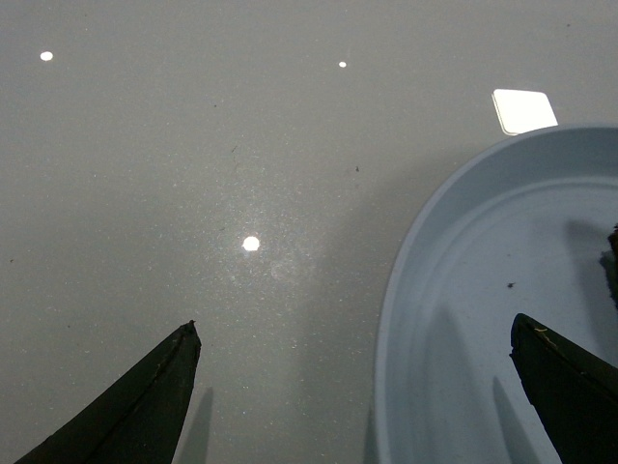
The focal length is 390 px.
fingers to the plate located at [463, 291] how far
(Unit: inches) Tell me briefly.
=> 2.2 inches.
